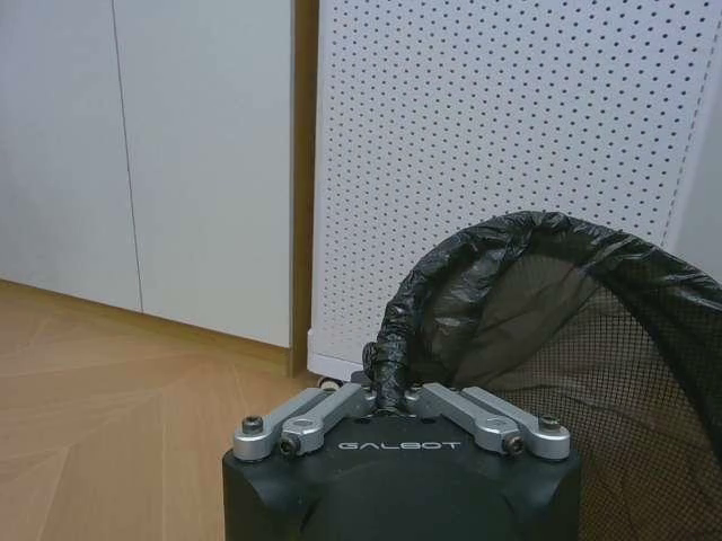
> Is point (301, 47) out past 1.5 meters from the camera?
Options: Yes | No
No
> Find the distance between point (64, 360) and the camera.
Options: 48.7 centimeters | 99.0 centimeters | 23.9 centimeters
99.0 centimeters
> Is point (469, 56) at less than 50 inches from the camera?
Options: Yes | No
Yes
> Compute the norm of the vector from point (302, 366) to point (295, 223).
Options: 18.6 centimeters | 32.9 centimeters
32.9 centimeters
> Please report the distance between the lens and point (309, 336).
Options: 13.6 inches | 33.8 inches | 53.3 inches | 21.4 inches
33.8 inches
